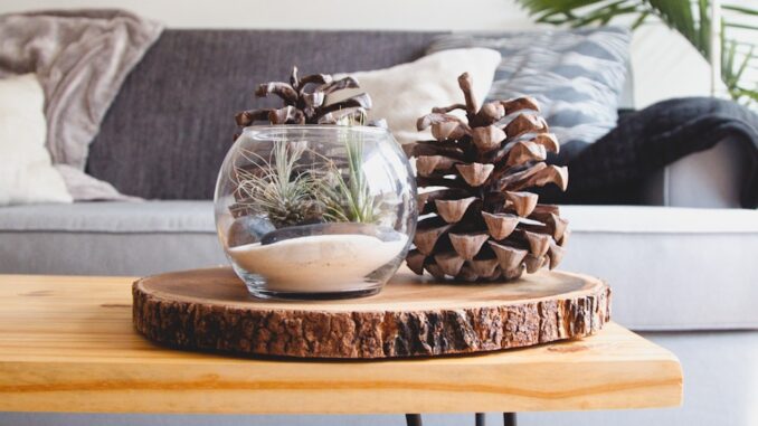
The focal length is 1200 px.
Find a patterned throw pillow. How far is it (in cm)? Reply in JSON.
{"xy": [559, 76], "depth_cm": 192.9}
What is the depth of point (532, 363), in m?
0.94
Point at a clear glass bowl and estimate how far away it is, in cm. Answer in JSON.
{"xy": [315, 210], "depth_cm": 98.1}
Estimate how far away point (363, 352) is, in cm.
94.8
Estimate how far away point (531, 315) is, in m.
0.98
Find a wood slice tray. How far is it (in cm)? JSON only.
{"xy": [370, 319], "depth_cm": 95.0}
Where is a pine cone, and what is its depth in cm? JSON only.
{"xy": [486, 192], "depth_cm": 111.3}
